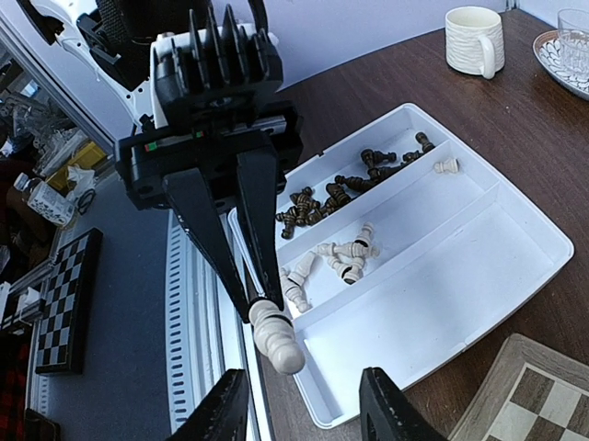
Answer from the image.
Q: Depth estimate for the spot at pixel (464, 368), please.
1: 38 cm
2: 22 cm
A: 2
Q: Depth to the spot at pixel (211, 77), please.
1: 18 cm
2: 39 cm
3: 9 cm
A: 3
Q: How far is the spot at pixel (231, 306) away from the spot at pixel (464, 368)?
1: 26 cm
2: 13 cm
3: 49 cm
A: 1
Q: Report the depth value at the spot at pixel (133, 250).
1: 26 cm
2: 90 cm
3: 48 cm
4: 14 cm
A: 3
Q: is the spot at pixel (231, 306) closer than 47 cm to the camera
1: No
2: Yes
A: 2
